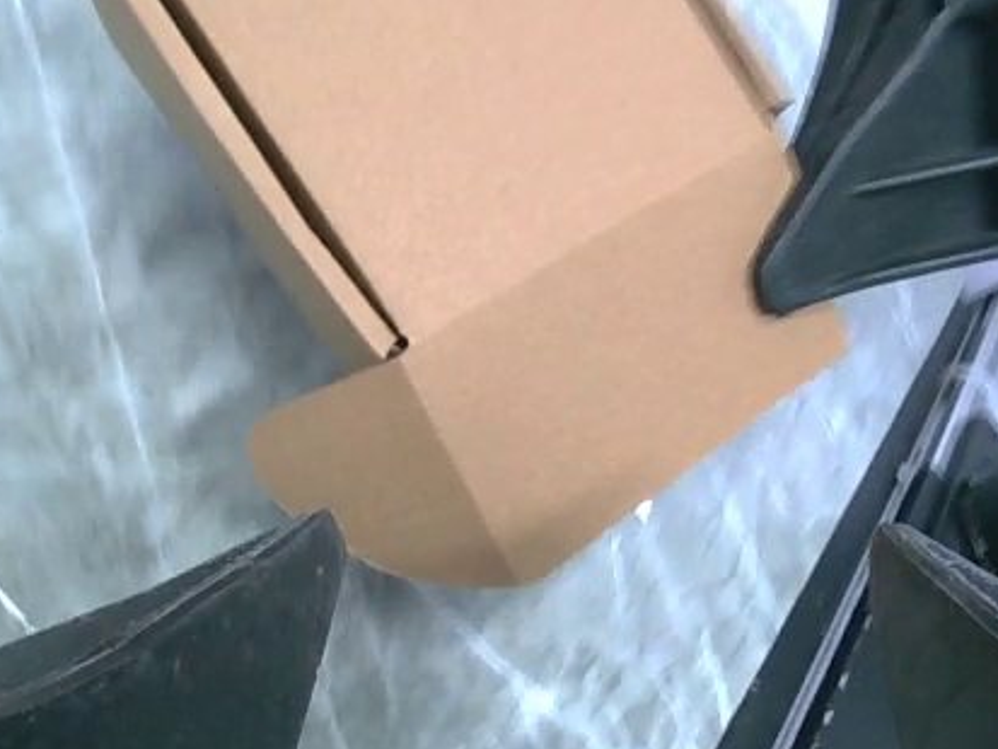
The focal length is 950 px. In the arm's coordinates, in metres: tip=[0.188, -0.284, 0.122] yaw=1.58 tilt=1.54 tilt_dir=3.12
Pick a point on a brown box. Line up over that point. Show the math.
Brown box: at (455, 71)
Where the gripper would land: (290, 719)
Error right in the picture ~ -0.039 m (measured in the arm's xy plane; from this camera angle, the point appears right of the landing spot)
Error up in the picture ~ 0.094 m
Picture right, in the arm's axes = (cos(yaw), sin(yaw)) = (cos(1.58), sin(1.58)) = (-0.009, 1.000)
Picture up, in the arm's axes = (-sin(yaw), cos(yaw)) = (-1.000, -0.009)
Move = error right * picture right + error up * picture up = -0.039 * (-0.009, 1.000) + 0.094 * (-1.000, -0.009) = (-0.094, -0.040) m
Goal = tip + move = (0.188, -0.284) + (-0.094, -0.040) = (0.094, -0.324) m
Length of the move = sqrt((-0.094)**2 + (-0.040)**2) = 0.102 m
Lined up to begin with (within 0.02 m)? 0.102 >= 0.02, so no
